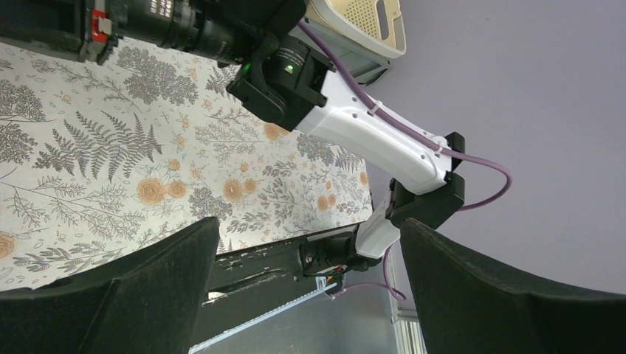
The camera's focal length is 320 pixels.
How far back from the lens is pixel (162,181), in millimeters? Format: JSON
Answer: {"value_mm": 488}
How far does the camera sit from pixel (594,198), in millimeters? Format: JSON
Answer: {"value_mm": 683}
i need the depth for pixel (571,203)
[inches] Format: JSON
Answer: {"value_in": 27.9}
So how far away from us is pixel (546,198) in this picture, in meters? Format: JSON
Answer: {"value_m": 0.738}
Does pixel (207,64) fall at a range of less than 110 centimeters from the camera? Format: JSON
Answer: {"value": true}
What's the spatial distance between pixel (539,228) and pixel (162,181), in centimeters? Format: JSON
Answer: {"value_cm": 82.4}
